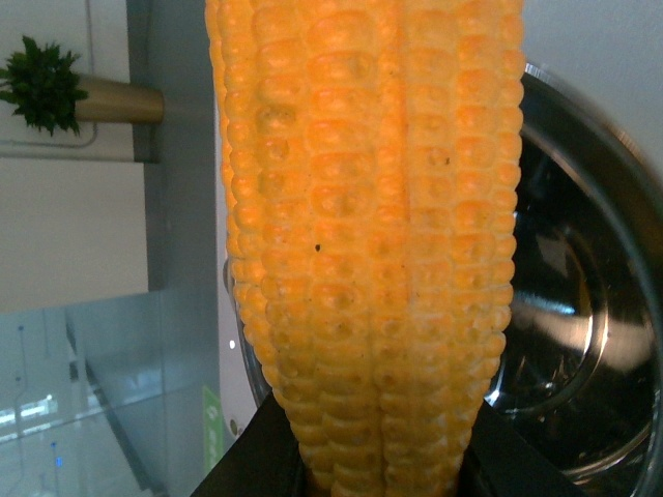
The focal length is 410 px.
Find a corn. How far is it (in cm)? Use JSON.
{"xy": [371, 119], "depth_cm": 5.5}
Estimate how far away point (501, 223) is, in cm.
6.2
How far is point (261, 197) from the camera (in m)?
0.060
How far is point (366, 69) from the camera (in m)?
0.054
